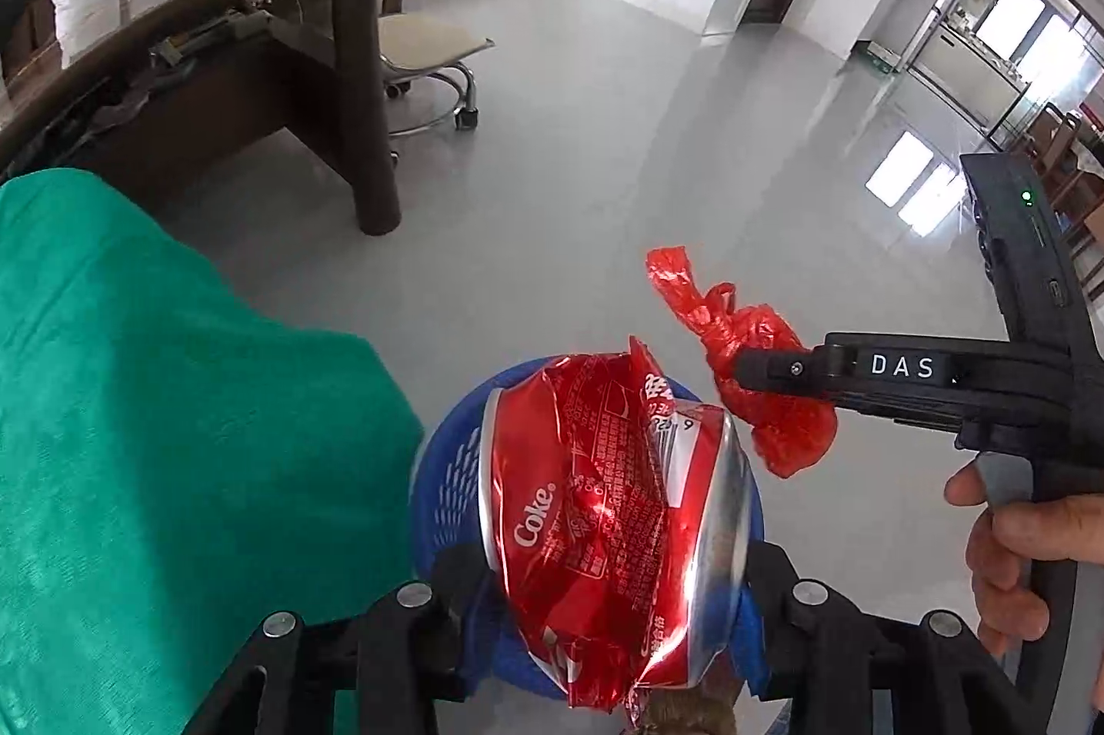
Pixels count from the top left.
Prompt: how wide would u say the red wrapper at (600, 473) is
1: 28cm 2: 16cm 3: 5cm 4: 9cm
Response: 3

Prompt: depth of the red wrapper at (600, 473)
1: 9cm 2: 18cm 3: 4cm 4: 2cm
Response: 1

